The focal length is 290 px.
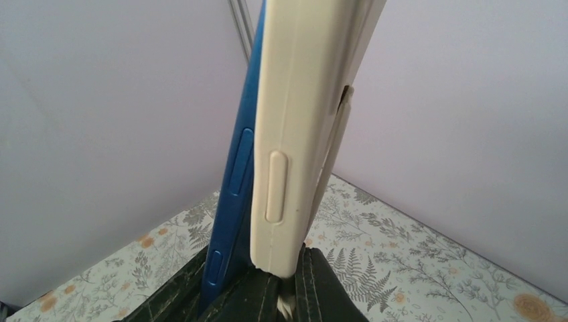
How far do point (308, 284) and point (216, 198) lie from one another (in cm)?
67.5

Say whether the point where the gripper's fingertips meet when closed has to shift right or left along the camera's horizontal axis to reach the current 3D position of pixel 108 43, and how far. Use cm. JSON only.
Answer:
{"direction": "left", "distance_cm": 34.2}

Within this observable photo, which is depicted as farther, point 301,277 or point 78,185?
point 78,185

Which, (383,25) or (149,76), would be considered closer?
(383,25)

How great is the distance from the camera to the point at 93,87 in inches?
22.04

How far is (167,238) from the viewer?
0.638 m

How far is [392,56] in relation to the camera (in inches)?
16.12

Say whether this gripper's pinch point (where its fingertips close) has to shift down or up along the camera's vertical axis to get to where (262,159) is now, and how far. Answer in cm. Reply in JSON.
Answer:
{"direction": "up", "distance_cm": 3.5}

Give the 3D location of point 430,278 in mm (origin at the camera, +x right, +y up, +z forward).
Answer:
(224, -177, 440)

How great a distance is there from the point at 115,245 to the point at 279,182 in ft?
2.581

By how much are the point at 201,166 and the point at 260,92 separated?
0.738m

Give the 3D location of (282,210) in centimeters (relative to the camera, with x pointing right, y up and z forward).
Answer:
(-0.1, -1.0, 6.4)

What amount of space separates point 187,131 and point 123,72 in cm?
18.4

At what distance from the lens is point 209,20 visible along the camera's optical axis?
63.8 centimetres

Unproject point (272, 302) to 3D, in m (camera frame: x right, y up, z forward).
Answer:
(-0.003, -0.032, 0.067)

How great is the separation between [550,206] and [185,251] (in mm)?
597

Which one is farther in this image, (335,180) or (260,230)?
(335,180)

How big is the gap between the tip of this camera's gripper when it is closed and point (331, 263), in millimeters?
436

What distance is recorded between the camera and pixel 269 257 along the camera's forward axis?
0.070m

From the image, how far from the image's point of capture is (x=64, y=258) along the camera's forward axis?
643 millimetres

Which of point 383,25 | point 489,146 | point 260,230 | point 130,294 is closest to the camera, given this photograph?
point 260,230

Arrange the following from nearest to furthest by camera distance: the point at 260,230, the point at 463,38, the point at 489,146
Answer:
1. the point at 260,230
2. the point at 463,38
3. the point at 489,146

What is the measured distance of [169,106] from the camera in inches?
25.80

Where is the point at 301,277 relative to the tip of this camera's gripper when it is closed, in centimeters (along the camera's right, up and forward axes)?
(0.2, 0.5, -2.2)

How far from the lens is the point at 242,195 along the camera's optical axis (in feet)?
0.226

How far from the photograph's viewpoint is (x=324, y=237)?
547 mm

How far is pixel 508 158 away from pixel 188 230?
1.950 feet
